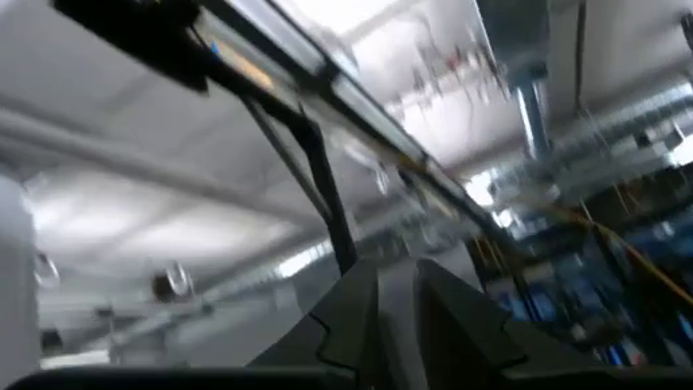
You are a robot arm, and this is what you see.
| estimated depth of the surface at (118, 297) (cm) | 461.9 |
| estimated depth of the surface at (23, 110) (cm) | 222.0 |
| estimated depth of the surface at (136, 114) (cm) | 248.4 |
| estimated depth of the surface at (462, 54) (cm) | 290.9 |
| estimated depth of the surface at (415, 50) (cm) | 276.6 |
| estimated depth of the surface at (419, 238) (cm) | 564.1 |
